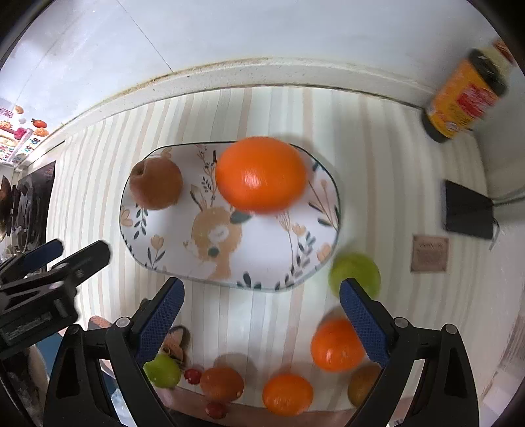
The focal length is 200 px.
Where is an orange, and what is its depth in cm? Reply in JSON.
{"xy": [259, 172], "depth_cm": 15.9}
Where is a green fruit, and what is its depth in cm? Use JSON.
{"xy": [352, 264], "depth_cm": 17.5}
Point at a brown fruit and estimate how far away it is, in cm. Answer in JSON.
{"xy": [156, 178], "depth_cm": 19.0}
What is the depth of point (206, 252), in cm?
23.1
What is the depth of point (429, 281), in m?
0.196
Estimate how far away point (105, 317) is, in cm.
25.9
